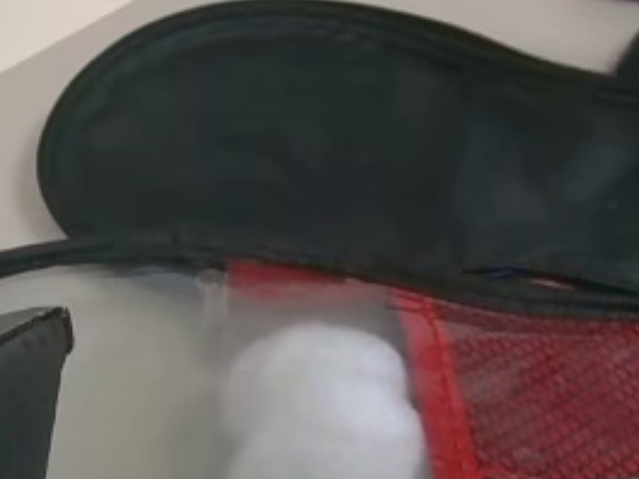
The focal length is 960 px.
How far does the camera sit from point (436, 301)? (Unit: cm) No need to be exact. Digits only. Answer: 28
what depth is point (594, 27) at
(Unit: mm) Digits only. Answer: 429
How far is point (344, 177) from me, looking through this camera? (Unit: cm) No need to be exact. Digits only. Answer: 36
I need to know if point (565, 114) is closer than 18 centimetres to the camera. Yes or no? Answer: No.
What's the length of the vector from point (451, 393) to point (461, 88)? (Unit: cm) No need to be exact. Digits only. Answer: 17
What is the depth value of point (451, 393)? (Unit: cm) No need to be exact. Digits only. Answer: 25
